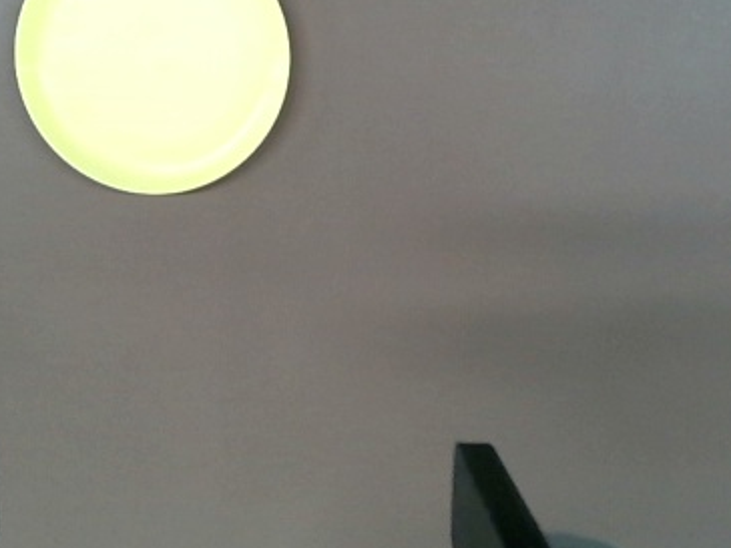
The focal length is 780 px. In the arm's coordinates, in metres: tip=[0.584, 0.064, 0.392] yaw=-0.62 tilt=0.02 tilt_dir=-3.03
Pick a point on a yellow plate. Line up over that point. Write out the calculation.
Yellow plate: pixel (153, 53)
Where the gripper would land: (270, 193)
Offset right in the picture ≈ -0.079 m
Offset up in the picture ≈ 0.098 m
Picture right, in the arm's axes = (cos(yaw), sin(yaw)) = (cos(-0.62), sin(-0.62)) = (0.814, -0.581)
Picture up, in the arm's axes = (-sin(yaw), cos(yaw)) = (0.581, 0.814)
Move = offset right · picture right + offset up · picture up = -0.079 · (0.814, -0.581) + 0.098 · (0.581, 0.814) = (-0.007, 0.126) m
Goal = tip + move = (0.584, 0.064) + (-0.007, 0.126) = (0.577, 0.190) m
Distance to move = √((-0.007)² + 0.126²) = 0.126 m
Already lined up (within 0.02 m)? 0.126 ≥ 0.02, so no
